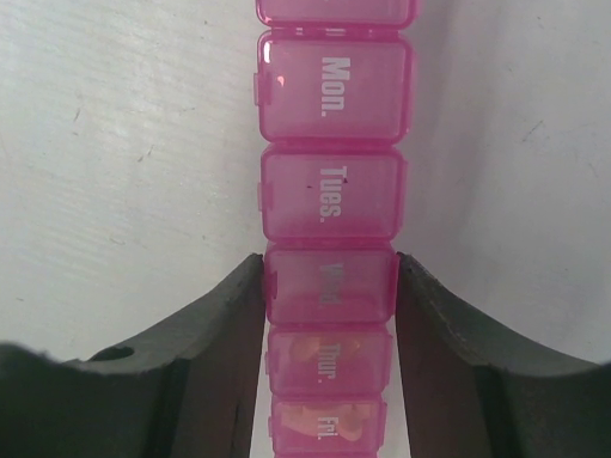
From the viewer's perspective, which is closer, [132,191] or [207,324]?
[207,324]

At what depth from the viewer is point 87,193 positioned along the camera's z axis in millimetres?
172

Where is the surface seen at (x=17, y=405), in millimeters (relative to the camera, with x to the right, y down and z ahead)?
(-23, 14, 39)

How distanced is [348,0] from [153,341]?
8.7 centimetres

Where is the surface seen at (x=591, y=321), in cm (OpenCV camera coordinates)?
(10.9, 3.5, 17.2)

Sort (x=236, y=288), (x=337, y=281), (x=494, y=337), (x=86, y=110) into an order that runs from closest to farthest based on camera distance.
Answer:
(x=494, y=337)
(x=236, y=288)
(x=337, y=281)
(x=86, y=110)

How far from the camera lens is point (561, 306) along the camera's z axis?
171mm

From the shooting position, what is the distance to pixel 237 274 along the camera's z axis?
0.127m

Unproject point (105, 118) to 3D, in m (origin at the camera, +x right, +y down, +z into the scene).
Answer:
(-0.068, -0.038, 0.162)

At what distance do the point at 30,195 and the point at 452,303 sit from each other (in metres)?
0.153

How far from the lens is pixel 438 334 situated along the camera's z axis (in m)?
0.088

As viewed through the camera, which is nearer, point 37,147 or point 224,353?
point 224,353

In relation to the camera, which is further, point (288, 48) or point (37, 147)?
point (37, 147)

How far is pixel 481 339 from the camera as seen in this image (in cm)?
8.2

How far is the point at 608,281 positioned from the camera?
0.544ft

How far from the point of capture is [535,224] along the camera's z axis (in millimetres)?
161

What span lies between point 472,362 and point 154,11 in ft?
0.459

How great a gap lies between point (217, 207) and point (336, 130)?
0.064 metres

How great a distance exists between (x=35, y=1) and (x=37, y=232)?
8.0 cm

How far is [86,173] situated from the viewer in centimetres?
16.9

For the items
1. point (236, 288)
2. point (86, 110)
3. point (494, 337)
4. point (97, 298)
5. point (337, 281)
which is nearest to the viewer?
point (494, 337)

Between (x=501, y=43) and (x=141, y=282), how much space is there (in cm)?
15.3

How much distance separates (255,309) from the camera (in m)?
0.124
